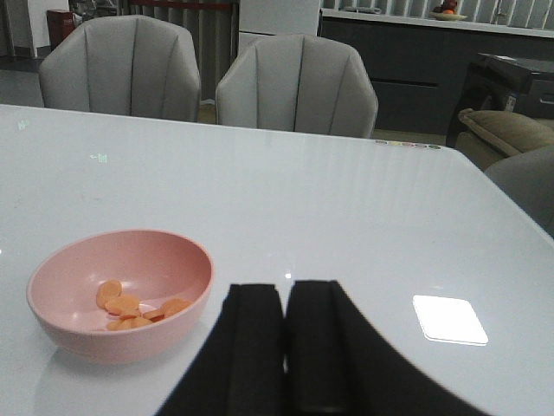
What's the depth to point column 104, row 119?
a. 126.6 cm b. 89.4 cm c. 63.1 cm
b
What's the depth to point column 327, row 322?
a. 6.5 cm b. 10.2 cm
b
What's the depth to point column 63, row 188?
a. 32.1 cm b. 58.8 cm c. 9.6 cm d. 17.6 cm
b
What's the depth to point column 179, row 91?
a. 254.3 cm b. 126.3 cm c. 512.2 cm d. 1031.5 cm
b
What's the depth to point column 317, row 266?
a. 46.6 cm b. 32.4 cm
a
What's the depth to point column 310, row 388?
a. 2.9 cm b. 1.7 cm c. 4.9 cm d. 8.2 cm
d
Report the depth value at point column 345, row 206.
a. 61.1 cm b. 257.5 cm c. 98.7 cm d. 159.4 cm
a
